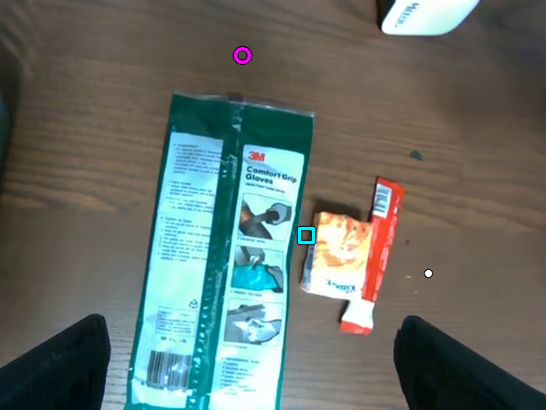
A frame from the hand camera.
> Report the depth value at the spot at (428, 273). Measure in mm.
389 millimeters
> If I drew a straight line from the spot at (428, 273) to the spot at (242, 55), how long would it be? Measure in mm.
292 millimeters
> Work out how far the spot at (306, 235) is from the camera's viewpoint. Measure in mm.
365 millimeters
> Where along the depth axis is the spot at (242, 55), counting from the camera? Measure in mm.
371 millimeters
